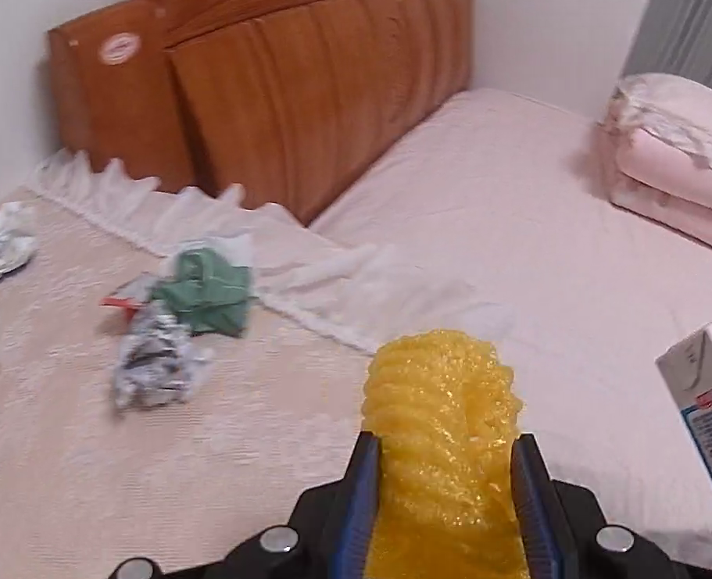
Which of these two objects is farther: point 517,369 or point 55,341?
point 517,369

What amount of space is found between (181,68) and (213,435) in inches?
20.05

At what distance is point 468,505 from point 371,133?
1.06 metres

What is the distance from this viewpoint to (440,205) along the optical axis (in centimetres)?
105.6

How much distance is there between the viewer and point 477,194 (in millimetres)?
1106

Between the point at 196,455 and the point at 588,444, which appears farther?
the point at 588,444

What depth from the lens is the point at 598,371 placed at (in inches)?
28.83

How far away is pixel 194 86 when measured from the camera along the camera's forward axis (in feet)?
1.97

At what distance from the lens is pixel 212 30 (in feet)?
2.02

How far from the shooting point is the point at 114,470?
0.883ft

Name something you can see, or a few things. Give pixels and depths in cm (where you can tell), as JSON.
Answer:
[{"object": "pink sheet", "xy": [570, 266], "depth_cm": 93.2}, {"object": "lace cover", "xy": [22, 452]}, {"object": "yellow foam net", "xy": [444, 475]}]

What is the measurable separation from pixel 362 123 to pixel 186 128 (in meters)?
0.48

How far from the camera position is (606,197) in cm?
117.2

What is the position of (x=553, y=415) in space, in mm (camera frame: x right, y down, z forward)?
(296, 189, 666)

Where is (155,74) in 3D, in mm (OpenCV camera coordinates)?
(-273, -284, 554)

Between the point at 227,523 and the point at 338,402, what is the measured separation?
107 mm

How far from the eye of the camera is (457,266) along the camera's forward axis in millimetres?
906

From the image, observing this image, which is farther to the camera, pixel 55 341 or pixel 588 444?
pixel 588 444
